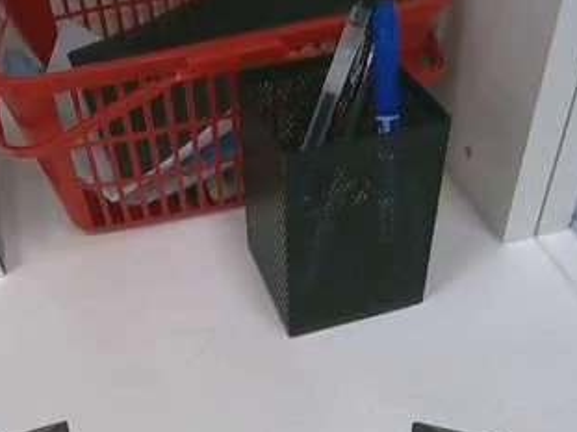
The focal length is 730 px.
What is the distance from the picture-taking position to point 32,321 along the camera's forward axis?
370mm

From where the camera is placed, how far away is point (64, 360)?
0.351 m

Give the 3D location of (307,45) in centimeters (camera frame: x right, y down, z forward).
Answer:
(0.8, -7.9, 35.3)

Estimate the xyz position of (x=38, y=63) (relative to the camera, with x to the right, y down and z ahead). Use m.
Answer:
(-0.161, -0.097, 0.462)

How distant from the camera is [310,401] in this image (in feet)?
1.091

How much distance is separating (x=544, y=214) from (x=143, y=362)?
0.222 m

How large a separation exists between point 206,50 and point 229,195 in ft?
0.355

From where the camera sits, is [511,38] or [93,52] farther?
[93,52]

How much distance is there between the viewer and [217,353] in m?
0.354

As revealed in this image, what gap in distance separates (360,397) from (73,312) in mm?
155

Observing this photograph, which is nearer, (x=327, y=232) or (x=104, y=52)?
(x=327, y=232)

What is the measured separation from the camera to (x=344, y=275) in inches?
13.53

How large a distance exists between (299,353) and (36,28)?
0.277 metres

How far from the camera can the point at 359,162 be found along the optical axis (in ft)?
0.993

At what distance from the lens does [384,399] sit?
33.3cm

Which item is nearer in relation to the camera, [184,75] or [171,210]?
[184,75]

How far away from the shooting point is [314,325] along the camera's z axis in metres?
0.360

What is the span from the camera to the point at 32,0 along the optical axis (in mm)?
461

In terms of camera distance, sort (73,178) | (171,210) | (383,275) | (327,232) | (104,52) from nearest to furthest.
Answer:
(327,232), (383,275), (73,178), (171,210), (104,52)

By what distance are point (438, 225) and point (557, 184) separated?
0.064 meters

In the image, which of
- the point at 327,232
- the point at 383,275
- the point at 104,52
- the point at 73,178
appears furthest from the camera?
the point at 104,52

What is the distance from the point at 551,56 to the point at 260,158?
133 mm

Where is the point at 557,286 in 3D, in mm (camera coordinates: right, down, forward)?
(135, 37, 384)
